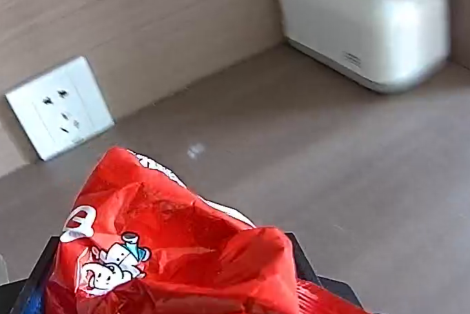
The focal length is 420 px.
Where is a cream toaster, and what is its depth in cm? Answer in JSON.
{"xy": [367, 18], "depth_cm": 31.8}
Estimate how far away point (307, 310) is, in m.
0.079
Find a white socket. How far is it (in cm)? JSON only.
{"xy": [60, 108], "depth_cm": 40.8}
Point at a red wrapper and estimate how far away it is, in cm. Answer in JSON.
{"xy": [167, 311], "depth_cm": 8.2}
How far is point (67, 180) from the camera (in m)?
0.393
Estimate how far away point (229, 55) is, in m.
0.461
